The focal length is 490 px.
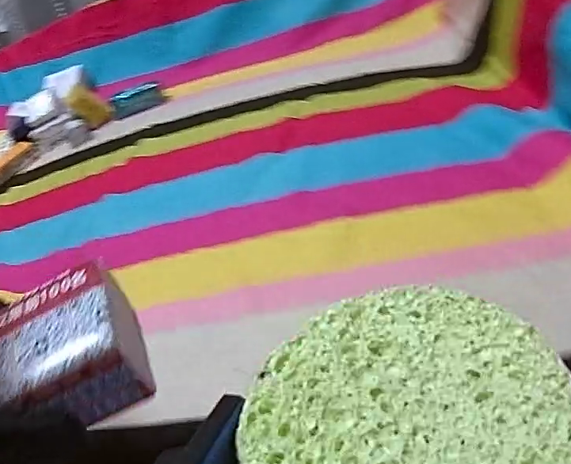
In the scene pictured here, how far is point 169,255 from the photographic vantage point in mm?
318

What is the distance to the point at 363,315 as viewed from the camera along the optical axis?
110 mm

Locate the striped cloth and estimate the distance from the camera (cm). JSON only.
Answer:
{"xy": [324, 150], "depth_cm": 37.2}

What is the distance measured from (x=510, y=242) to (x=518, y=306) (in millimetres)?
47

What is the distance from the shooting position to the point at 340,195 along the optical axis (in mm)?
316

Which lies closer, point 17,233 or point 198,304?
point 198,304

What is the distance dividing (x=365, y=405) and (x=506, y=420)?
2.9cm

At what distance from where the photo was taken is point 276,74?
1.852 feet

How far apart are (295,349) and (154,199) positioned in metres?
0.30

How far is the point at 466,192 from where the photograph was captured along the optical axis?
0.28m

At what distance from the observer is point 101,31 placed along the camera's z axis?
0.66 m

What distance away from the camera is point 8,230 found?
448 millimetres

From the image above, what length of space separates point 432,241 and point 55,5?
863 millimetres

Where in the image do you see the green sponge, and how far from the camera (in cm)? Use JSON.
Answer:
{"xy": [412, 458], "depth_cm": 8.5}

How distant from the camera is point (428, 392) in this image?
0.303 ft

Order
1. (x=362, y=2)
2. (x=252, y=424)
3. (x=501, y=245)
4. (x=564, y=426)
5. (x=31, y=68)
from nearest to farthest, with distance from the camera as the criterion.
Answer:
(x=564, y=426), (x=252, y=424), (x=501, y=245), (x=362, y=2), (x=31, y=68)

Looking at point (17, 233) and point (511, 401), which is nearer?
point (511, 401)

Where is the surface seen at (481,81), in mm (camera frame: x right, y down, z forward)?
(176, -145, 415)

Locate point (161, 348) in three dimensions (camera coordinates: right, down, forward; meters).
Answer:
(-0.069, 0.060, 0.253)
